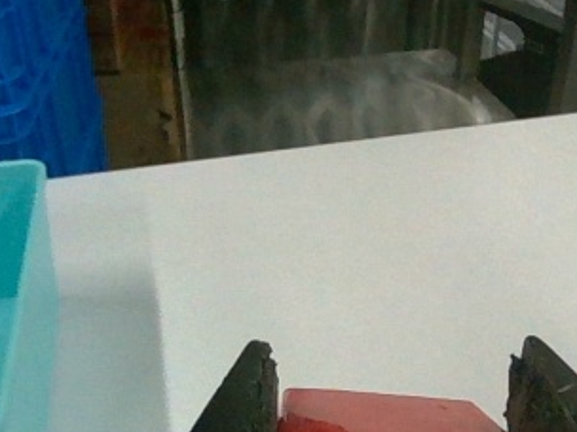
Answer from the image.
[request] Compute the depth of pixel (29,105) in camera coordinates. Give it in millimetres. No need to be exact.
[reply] Approximately 723 millimeters.
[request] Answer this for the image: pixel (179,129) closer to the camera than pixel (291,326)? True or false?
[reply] False.
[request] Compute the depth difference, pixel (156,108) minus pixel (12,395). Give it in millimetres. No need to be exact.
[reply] Approximately 841 millimeters.
